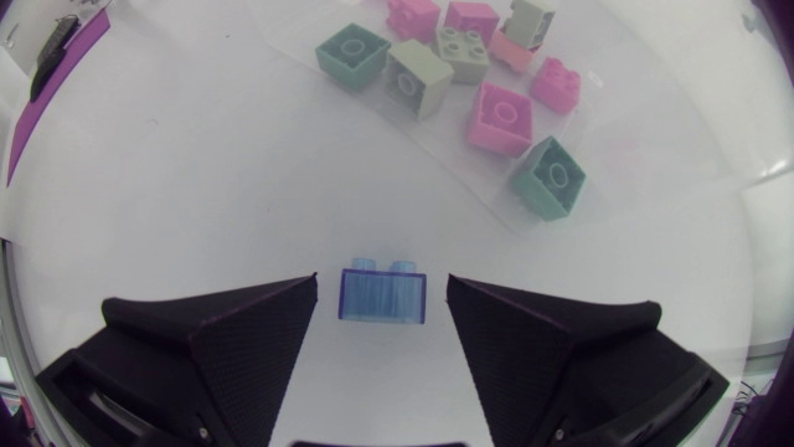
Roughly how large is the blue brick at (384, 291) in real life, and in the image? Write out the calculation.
Actual size ~ 3.2 cm
Edge pixels: (340, 289), (426, 294)
Apparent size = sqrt((426 - 340)**2 + (294 - 289)**2) = 86 px
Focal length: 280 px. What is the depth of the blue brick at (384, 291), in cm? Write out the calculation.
Distance = focal length * actual size / apparent size = 280 * 3.2 / 86 = 10.4 cm
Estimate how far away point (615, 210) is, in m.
0.151
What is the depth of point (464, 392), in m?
0.115
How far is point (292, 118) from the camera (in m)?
0.153
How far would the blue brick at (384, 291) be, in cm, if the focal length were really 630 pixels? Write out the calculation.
Distance = focal length * actual size / apparent size = 630 * 3.2 / 86 = 23.4 cm
